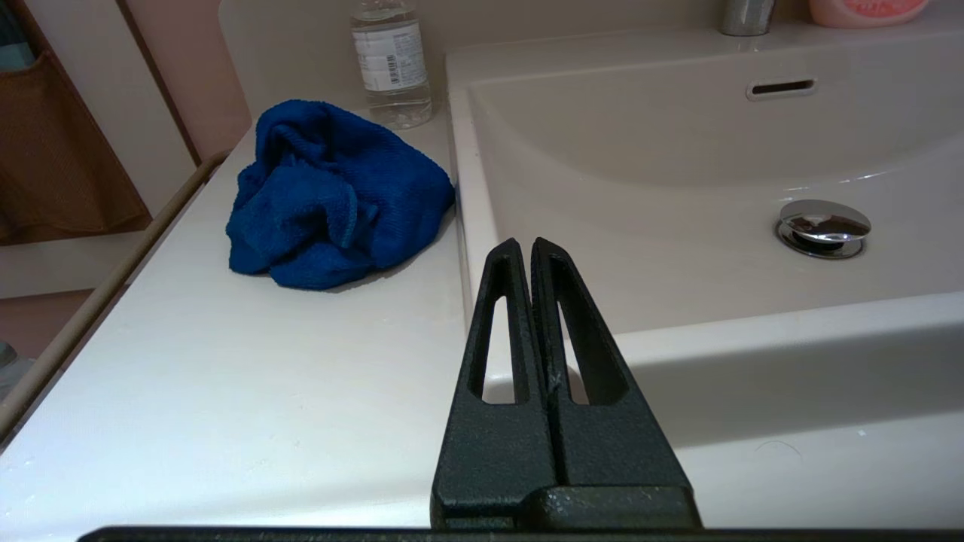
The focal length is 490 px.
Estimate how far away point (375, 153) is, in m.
0.328
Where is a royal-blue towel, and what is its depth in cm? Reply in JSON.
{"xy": [332, 196], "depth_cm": 28.5}
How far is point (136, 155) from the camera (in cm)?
58.9
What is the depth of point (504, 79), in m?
0.445
